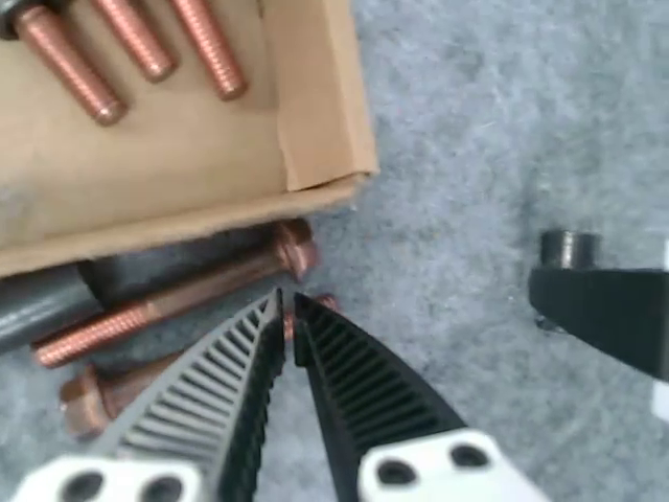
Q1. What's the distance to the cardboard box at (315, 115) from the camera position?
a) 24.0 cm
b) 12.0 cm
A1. b

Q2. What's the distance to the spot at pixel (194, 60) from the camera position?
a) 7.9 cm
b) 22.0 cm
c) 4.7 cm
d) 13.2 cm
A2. d

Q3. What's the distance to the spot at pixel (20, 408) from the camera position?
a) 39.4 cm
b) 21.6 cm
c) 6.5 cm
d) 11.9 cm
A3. d

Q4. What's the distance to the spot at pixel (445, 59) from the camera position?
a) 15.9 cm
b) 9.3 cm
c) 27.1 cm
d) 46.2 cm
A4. a

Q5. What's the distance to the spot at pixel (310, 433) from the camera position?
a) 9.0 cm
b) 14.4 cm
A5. b

